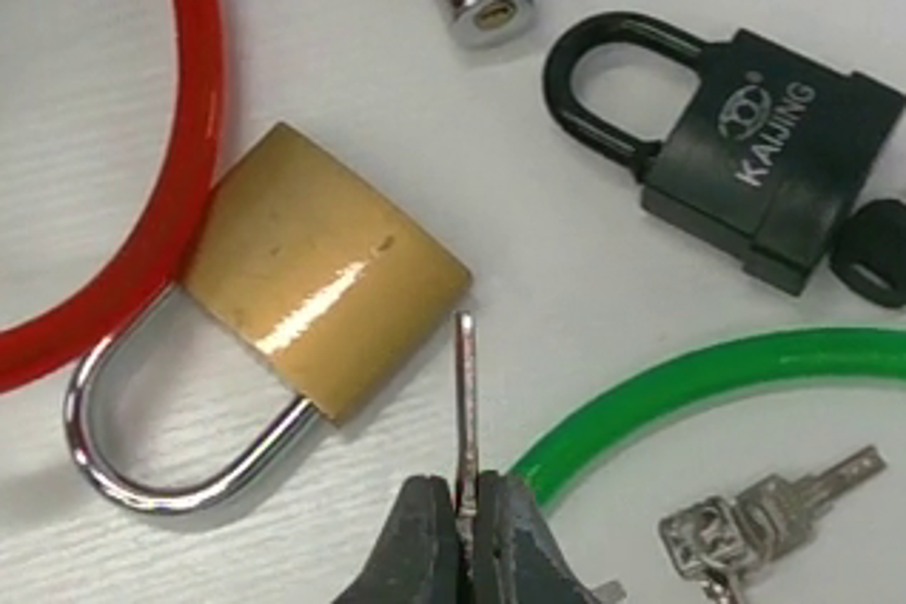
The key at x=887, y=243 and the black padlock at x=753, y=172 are 4.2 cm apart.
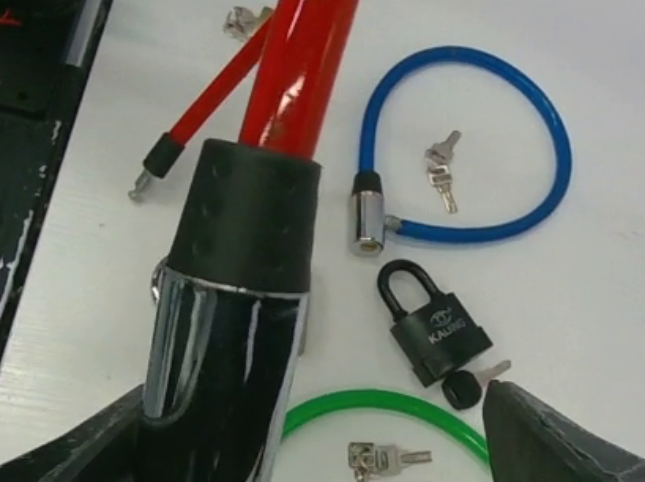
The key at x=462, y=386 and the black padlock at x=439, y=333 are 4.3 cm apart.
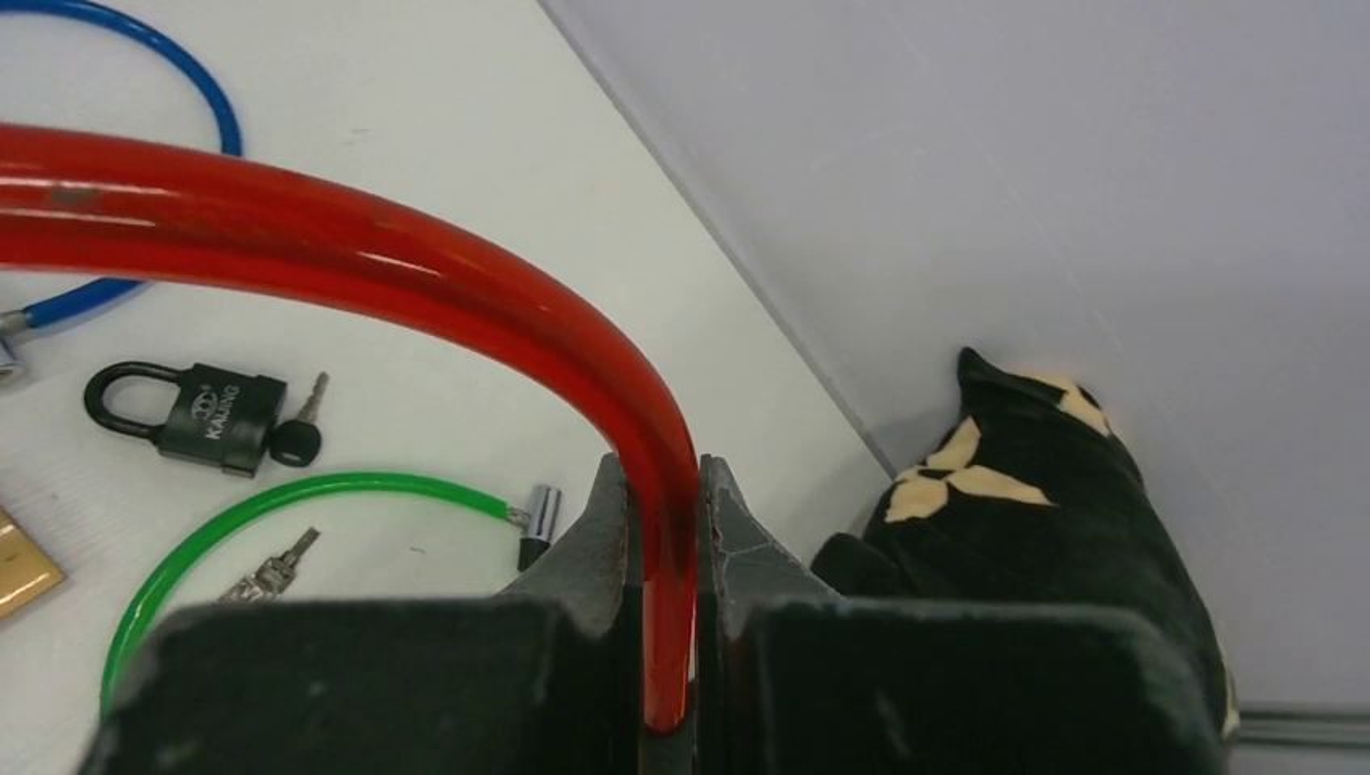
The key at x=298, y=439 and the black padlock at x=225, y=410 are 4.3 cm apart.
